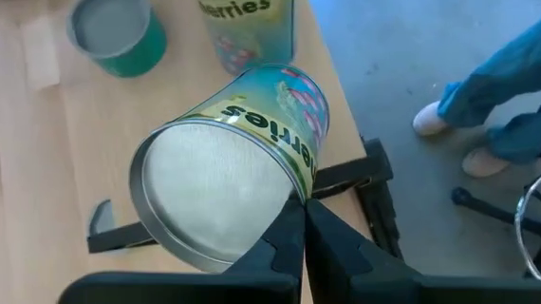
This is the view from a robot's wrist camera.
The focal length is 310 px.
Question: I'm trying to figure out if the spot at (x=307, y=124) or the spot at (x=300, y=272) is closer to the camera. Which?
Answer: The spot at (x=300, y=272).

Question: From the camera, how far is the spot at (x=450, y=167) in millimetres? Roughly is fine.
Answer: Approx. 1120 mm.

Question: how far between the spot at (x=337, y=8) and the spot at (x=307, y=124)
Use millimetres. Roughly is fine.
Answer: Approx. 1344 mm.

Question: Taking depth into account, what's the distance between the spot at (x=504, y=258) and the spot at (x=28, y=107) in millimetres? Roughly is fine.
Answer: Approx. 1359 mm.

